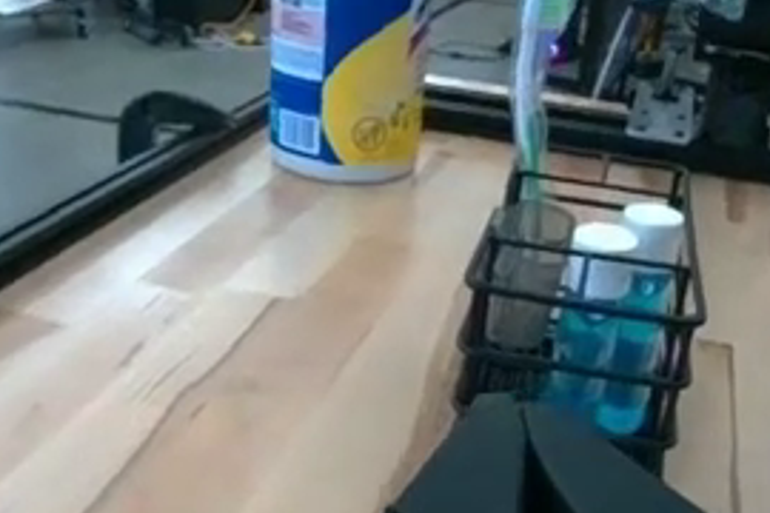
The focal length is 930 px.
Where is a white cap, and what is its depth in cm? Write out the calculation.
Pixel: (611, 286)
Opposite edges: (596, 300), (603, 224)
Apparent size = √((603 - 596)² + (300 - 224)²) = 76 px
True size ≈ 3.0 cm
Distance from the camera = focal length · true size / apparent size = 930 · 3.0 / 76 = 36.7 cm
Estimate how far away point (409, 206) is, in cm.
63.7
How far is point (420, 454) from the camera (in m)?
0.40
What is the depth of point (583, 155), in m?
0.77
